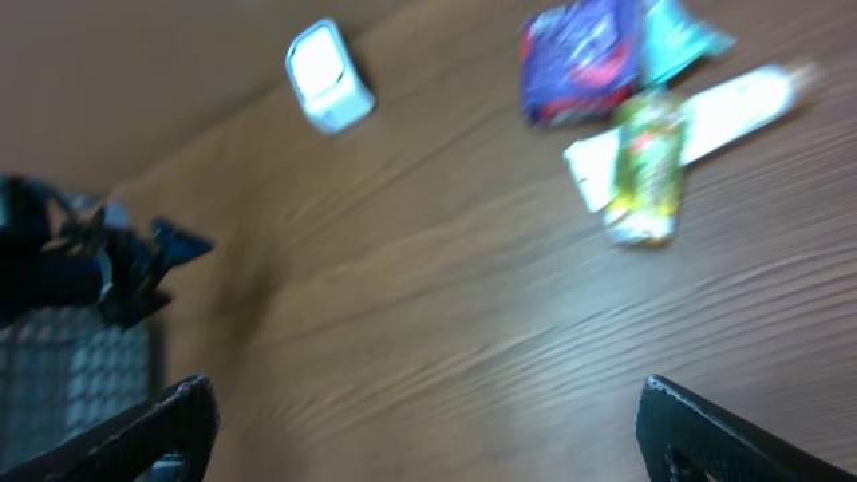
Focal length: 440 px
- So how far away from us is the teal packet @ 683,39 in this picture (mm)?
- 450 mm
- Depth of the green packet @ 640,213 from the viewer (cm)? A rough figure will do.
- 41 cm
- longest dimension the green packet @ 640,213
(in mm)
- 144 mm
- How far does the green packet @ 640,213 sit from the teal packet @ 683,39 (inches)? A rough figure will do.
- 8 in
